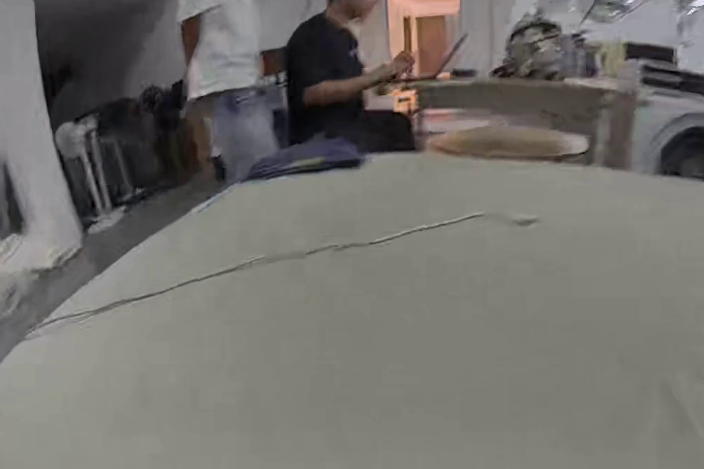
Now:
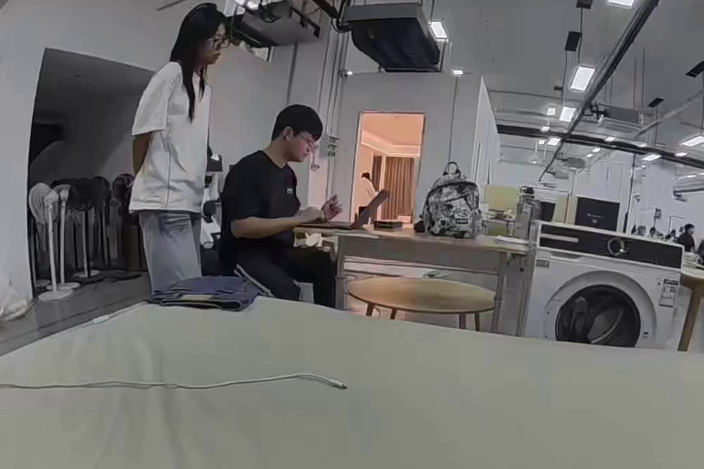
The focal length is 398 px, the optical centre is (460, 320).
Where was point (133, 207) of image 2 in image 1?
[195, 96]
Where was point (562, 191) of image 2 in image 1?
[608, 36]
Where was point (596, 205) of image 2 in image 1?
[648, 51]
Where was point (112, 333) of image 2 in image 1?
[225, 215]
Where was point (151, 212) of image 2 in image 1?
[218, 94]
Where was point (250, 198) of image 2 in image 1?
[317, 62]
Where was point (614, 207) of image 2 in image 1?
[668, 52]
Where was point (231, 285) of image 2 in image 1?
[335, 146]
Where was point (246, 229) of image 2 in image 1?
[320, 95]
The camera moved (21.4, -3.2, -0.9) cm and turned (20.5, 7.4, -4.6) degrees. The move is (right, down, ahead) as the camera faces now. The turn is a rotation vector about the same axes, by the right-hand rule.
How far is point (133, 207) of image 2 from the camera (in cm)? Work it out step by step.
Match in image 1: (195, 96)
Lens distortion: too large to triangulate
Estimated depth ≈ 115.7 cm
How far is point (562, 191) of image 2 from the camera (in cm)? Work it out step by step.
Match in image 1: (608, 36)
Lens distortion: too large to triangulate
Estimated depth ≈ 779.7 cm
